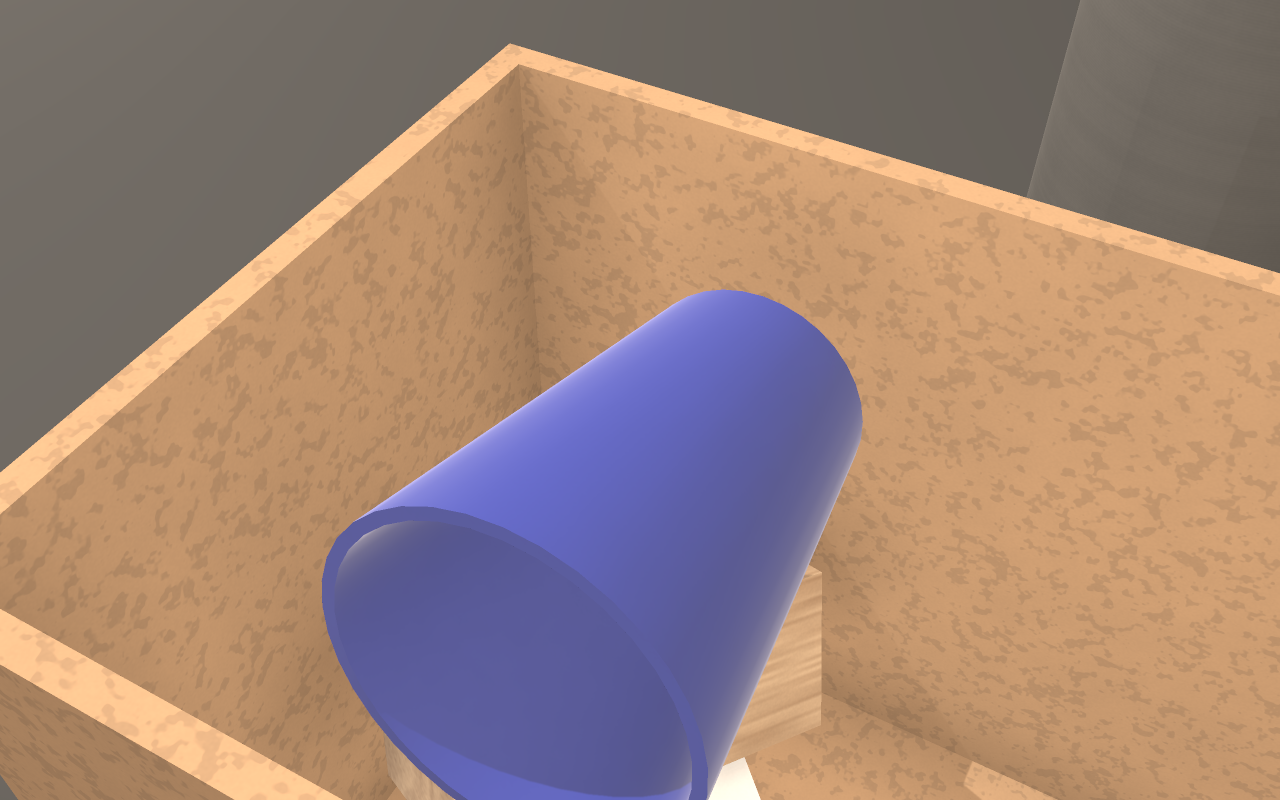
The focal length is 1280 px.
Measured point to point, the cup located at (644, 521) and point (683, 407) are 35 millimetres apart.
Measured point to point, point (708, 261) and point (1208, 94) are 128 millimetres apart.
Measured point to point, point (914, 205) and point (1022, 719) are 189 millimetres apart.
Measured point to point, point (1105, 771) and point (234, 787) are 300 millimetres apart.
